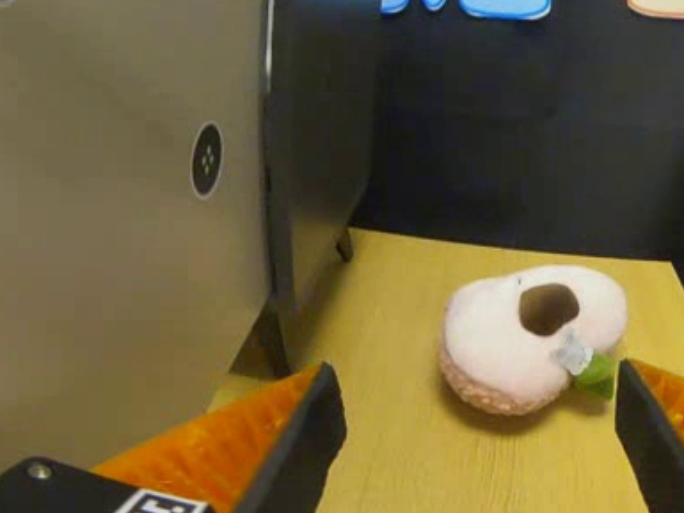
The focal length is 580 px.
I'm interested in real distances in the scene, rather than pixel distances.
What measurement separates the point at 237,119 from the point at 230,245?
0.292 ft

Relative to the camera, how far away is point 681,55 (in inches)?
25.87

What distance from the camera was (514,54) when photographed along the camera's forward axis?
72.7cm

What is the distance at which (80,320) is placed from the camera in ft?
0.683

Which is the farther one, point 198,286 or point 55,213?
point 198,286

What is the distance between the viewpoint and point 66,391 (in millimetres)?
199

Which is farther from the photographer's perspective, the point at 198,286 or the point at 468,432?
the point at 468,432

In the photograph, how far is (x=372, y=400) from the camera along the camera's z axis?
1.682 ft

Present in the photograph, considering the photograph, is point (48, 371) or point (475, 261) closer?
point (48, 371)

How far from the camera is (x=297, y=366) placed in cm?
55.1

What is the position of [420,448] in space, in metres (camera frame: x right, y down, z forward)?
(0.056, 0.188, 0.458)

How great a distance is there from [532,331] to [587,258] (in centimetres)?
28.9

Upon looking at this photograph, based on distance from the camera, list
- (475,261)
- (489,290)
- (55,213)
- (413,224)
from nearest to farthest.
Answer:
(55,213), (489,290), (475,261), (413,224)

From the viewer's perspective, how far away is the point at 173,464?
0.111 m

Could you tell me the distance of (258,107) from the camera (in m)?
0.358

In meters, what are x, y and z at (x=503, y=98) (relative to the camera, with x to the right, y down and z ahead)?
(0.230, -0.254, 0.757)

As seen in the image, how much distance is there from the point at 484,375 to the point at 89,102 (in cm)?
38.3

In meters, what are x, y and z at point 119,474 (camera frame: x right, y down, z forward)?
(-0.048, 0.054, 0.105)

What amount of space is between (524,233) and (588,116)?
22.6 centimetres

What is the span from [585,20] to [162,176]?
0.689 metres

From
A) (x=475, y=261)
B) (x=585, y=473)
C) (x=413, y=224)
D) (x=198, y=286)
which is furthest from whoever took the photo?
(x=413, y=224)

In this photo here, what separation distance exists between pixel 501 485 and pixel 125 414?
302mm

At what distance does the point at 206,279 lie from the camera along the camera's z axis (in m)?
0.331
